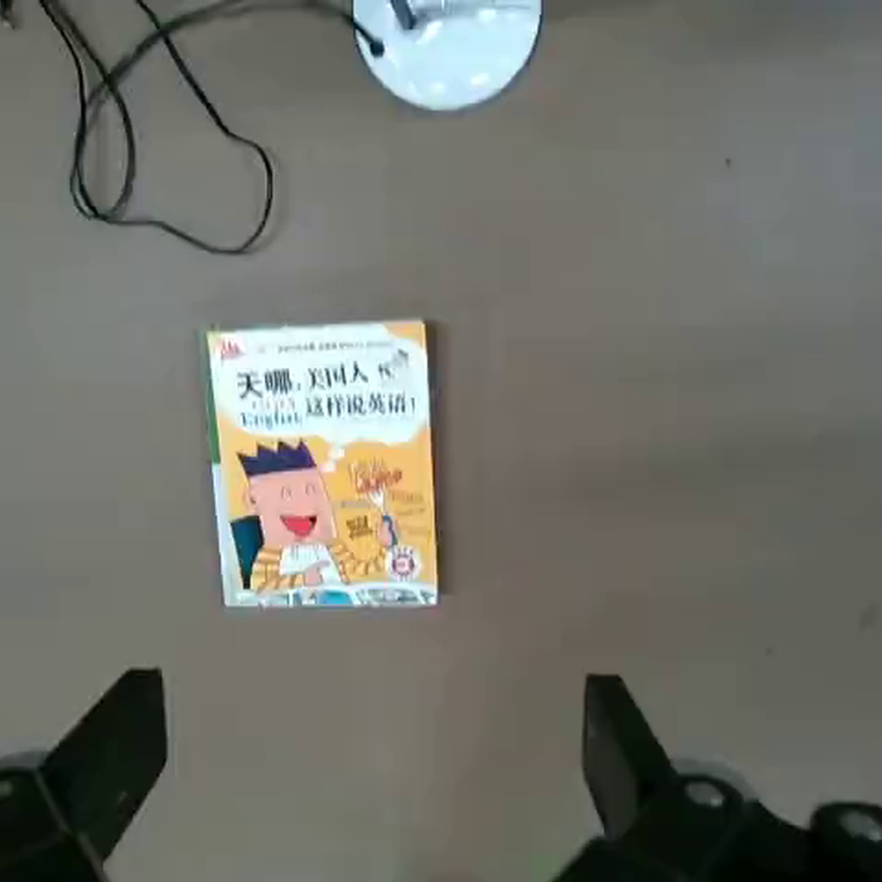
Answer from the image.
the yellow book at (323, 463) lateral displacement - left 2.9 inches
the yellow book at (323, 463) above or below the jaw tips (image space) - above
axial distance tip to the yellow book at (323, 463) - 16.6 inches
